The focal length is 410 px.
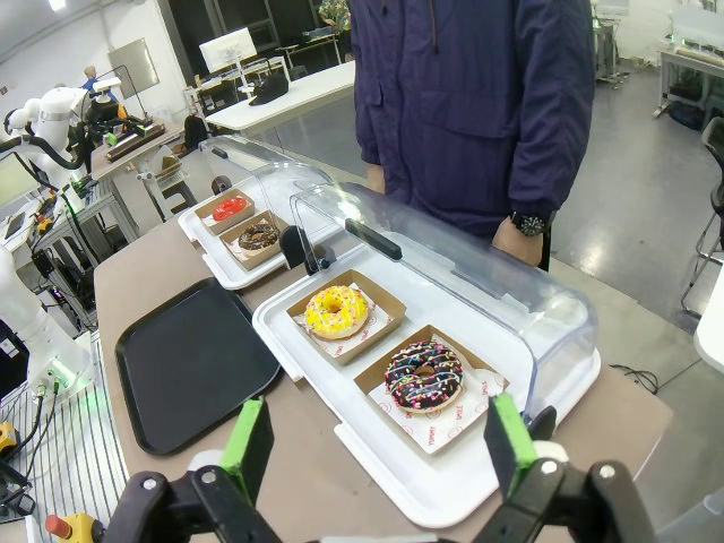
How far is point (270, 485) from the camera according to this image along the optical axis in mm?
434

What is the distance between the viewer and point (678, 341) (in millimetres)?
1128

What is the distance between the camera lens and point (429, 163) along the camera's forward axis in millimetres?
647

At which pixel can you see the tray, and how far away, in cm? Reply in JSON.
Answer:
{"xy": [187, 362], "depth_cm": 62.6}

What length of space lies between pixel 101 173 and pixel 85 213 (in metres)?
0.266

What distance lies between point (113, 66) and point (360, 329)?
17.559 feet

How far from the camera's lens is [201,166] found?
116.01 inches

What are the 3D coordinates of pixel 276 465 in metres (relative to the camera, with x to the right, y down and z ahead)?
(-0.105, 0.226, 0.455)

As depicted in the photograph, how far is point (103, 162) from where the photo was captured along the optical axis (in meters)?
1.841

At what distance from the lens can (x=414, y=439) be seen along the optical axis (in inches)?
16.95

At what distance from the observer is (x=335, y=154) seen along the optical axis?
3.132 metres

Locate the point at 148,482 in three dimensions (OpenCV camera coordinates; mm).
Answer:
(-55, 52, 86)

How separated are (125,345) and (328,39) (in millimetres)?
4775

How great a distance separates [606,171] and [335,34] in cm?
370.0

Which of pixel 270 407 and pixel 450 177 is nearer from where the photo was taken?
pixel 270 407

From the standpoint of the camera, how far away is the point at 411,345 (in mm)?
500

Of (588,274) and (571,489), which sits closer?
(571,489)

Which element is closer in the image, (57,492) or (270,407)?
(270,407)
